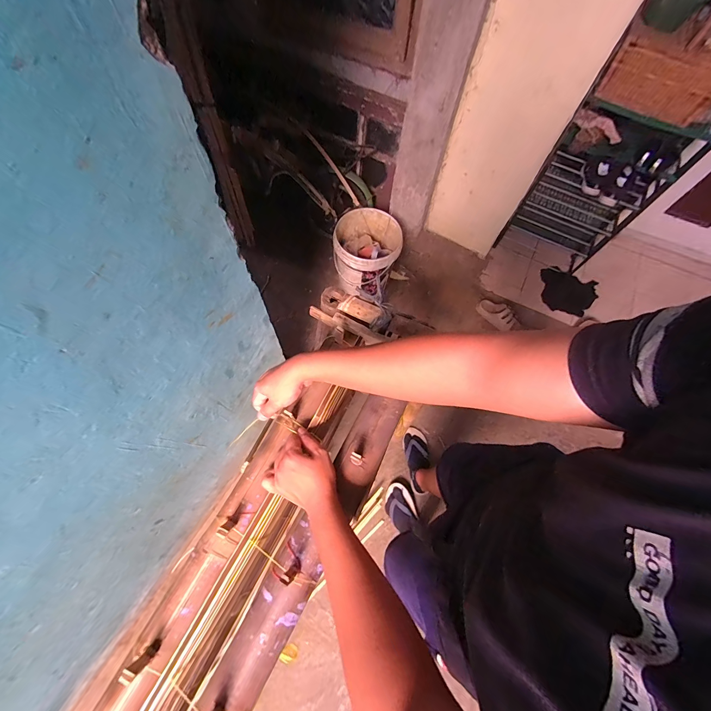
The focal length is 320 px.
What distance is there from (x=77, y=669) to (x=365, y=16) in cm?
251.8

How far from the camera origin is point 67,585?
69.6cm

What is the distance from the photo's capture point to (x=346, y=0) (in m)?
1.262

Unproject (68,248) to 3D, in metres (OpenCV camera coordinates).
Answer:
(-0.315, -0.118, 0.352)

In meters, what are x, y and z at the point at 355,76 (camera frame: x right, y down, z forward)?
(0.001, -1.122, 1.288)

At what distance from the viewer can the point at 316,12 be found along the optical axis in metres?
1.190

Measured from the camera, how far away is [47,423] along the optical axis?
444 mm

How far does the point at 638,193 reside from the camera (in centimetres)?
151.0

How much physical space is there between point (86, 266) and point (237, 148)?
1499mm

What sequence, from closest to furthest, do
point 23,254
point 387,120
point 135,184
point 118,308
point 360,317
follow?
point 23,254 → point 135,184 → point 118,308 → point 360,317 → point 387,120

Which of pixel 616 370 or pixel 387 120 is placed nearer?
pixel 616 370

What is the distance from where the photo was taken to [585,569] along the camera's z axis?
21.9 cm

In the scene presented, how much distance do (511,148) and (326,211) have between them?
0.906 meters

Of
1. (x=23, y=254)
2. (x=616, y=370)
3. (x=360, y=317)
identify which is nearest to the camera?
(x=616, y=370)

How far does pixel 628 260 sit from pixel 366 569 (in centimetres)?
262.1

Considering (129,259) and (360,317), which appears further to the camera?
(360,317)

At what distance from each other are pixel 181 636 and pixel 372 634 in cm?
33.2

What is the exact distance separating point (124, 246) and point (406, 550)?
29.05 inches

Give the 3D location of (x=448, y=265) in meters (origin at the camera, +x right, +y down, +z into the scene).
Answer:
(0.536, -0.517, 1.839)

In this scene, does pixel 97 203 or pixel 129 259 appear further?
pixel 129 259

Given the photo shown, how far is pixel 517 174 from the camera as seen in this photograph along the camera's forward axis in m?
1.570

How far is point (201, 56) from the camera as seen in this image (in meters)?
1.329

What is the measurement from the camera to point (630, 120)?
4.425 ft
